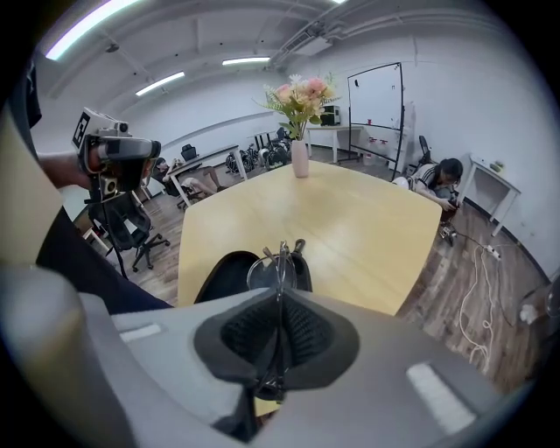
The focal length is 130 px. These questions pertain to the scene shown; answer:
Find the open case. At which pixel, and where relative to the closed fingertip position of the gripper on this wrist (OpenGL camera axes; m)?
[226, 276], offset (-0.073, -0.025, -0.070)

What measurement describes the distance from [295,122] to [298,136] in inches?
2.13

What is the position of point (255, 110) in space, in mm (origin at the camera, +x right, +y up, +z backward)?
(-879, 3970, -3766)

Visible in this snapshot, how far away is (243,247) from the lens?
0.257 metres

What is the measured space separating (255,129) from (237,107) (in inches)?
40.18

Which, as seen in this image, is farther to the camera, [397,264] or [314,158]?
[314,158]

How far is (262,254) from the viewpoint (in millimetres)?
235

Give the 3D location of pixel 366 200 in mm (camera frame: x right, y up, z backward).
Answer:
(213, 57, -295)

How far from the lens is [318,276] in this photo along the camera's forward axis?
0.605 ft

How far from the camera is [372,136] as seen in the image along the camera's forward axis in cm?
230.0

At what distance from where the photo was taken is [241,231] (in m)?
0.297

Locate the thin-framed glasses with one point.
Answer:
[278, 262]

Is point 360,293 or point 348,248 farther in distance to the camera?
point 348,248

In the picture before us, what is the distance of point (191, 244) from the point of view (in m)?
0.296

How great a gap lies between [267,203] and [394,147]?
318.1 centimetres

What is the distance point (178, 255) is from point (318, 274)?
1.758 meters

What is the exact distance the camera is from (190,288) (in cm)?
20.2

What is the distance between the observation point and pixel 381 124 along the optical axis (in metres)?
1.420

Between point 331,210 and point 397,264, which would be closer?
point 397,264
